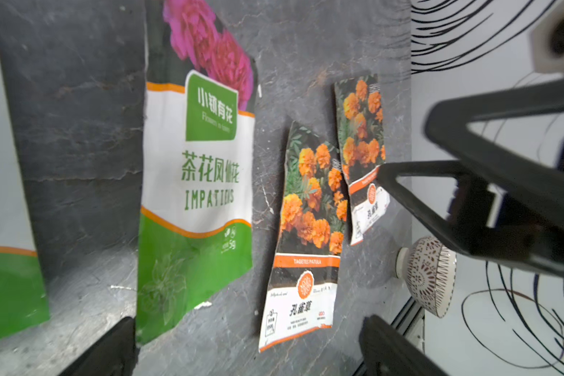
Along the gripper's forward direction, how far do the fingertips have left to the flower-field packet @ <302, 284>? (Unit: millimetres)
Around 100 millimetres to go.
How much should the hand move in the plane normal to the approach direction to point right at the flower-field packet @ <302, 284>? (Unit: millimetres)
You'd move 51 millimetres to the right and 91 millimetres down.
